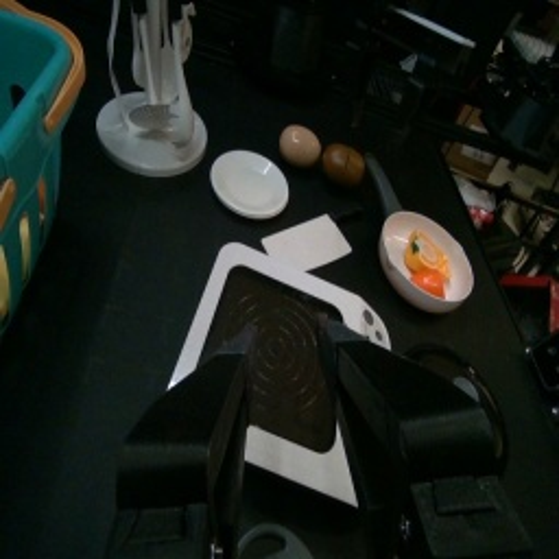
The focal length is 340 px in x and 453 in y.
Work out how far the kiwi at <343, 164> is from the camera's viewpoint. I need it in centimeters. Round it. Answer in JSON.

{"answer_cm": 45}

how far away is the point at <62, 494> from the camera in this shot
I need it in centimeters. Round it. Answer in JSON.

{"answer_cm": 22}

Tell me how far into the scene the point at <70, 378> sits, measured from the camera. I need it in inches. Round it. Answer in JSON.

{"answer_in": 10}

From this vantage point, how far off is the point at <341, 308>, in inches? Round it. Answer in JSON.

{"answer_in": 12}

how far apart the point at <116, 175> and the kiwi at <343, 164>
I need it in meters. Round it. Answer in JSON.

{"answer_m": 0.28}

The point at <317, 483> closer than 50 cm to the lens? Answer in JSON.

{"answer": true}

